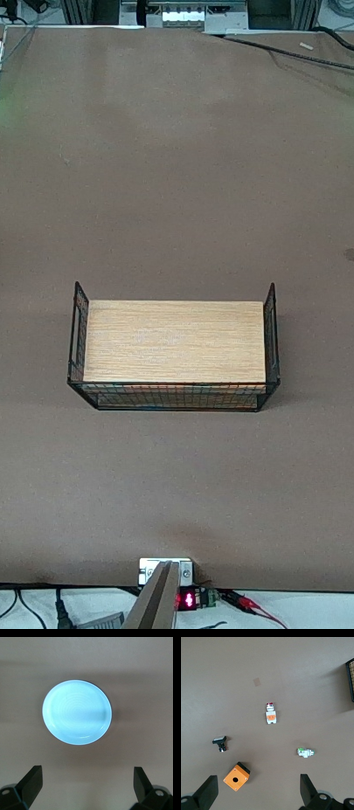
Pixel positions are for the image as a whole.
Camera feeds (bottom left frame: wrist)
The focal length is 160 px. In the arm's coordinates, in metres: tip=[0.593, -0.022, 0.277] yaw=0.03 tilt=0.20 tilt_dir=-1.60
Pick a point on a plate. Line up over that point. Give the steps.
Plate: pixel (77, 712)
Where the gripper would land: (95, 704)
Offset right in the image ≈ -0.053 m
Offset up in the image ≈ -0.024 m
Image right, in the arm's axes = (cos(yaw), sin(yaw)) = (cos(0.03), sin(0.03)) = (1.000, 0.030)
Image up, in the arm's axes = (-sin(yaw), cos(yaw)) = (-0.030, 1.000)
Move = offset right × image right + offset up × image up = -0.053 × (1.000, 0.030) + (-0.024) × (-0.030, 1.000) = (-0.052, -0.026) m
New position = tip + move = (0.593, -0.022) + (-0.052, -0.026) = (0.541, -0.048) m
Distance to move = √((-0.052)² + (-0.026)²) = 0.058 m
Lined up before moving (within 0.02 m)? 0.058 ≥ 0.02, so no
